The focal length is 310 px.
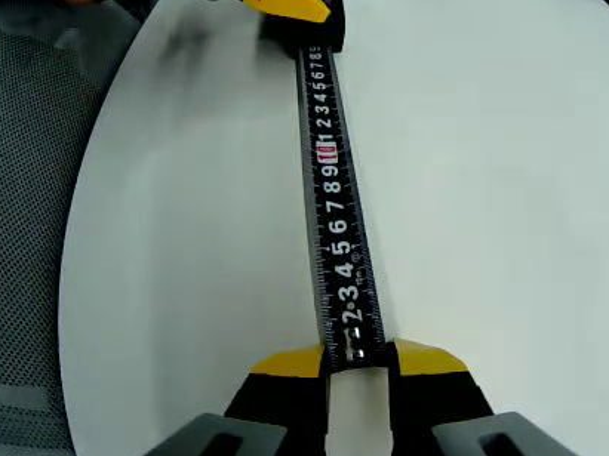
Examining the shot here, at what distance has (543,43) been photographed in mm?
168

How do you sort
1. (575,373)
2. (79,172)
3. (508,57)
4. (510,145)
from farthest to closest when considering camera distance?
(79,172) > (508,57) > (510,145) > (575,373)

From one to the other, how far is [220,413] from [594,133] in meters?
0.278

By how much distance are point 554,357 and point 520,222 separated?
0.072 metres

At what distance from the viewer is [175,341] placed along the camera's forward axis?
146 mm

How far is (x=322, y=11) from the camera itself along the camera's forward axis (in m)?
0.147

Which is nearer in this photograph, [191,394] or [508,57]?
[191,394]

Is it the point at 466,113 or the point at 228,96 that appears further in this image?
the point at 228,96

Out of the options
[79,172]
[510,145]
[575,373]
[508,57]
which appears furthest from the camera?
[79,172]

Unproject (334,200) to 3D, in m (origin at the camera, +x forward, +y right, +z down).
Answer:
(0.140, 0.013, -0.012)

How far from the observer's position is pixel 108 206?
186 mm

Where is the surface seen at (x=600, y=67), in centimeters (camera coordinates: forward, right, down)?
(15.0, 25.0, -13.3)

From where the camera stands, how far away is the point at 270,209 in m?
0.160

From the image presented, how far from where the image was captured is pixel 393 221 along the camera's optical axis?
0.478 feet

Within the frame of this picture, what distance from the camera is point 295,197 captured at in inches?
6.29

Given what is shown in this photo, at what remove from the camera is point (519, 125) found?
0.487ft

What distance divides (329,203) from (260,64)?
0.429 feet

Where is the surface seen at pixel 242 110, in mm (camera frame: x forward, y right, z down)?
(189, -41, -74)

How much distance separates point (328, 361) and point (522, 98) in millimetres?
192

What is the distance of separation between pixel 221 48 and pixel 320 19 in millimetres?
107

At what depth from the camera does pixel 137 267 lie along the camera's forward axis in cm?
16.5

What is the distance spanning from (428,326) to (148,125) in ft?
0.725

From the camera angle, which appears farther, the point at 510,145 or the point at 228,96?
the point at 228,96
